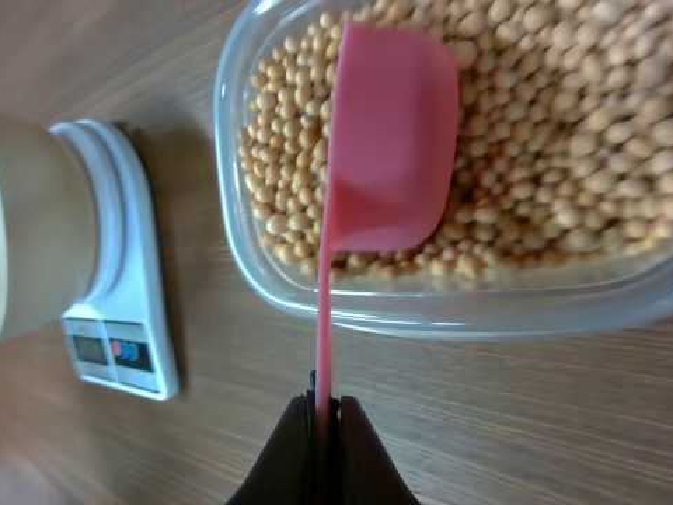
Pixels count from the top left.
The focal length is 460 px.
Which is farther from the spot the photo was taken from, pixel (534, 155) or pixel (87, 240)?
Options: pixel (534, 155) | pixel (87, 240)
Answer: pixel (87, 240)
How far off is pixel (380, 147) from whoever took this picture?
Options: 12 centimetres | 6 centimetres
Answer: 12 centimetres
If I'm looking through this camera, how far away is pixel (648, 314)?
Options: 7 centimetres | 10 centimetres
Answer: 10 centimetres
